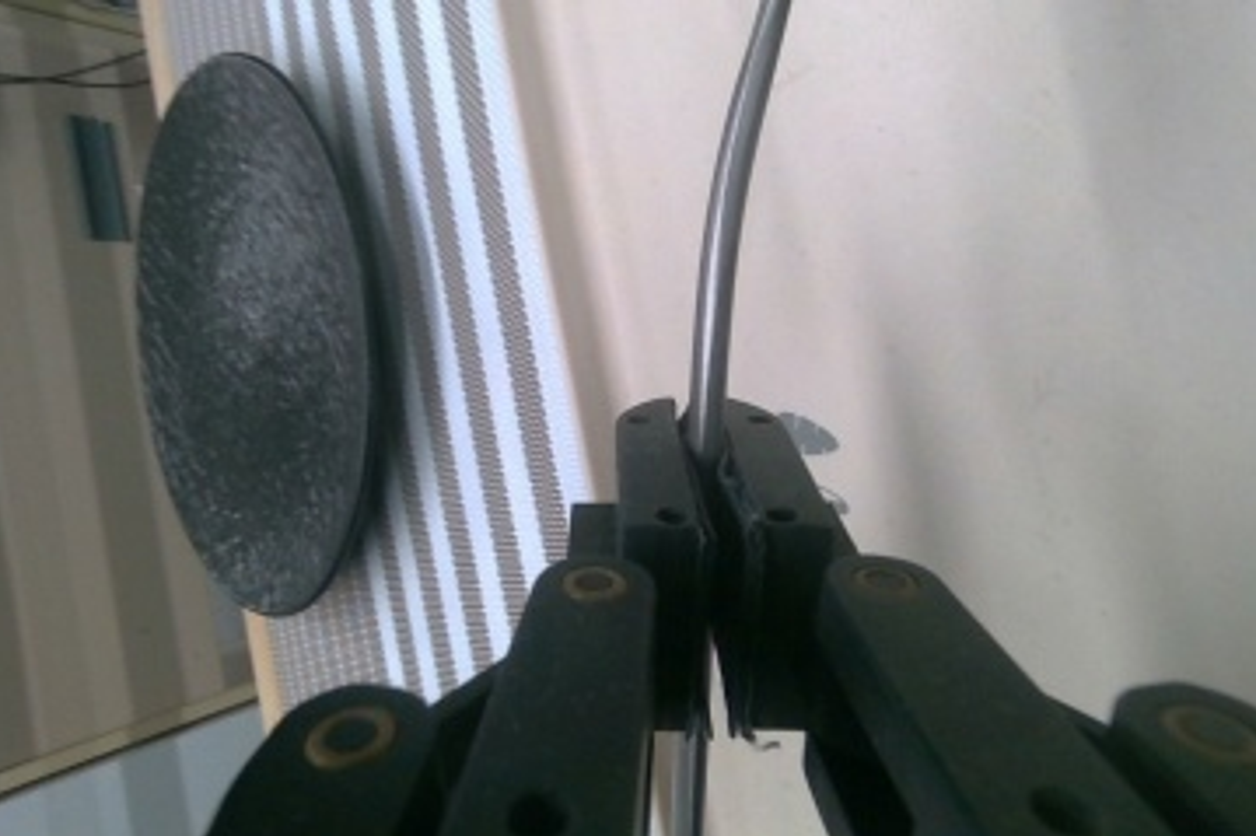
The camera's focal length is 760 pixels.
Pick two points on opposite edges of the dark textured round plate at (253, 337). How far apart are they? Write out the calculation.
Actual span: about 20.1 cm
Edges: (237, 56), (270, 615)
Apparent span = sqrt((270 - 237)^2 + (615 - 56)^2) = 560 px
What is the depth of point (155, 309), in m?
0.347
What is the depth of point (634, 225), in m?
0.175
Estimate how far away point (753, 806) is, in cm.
16.8
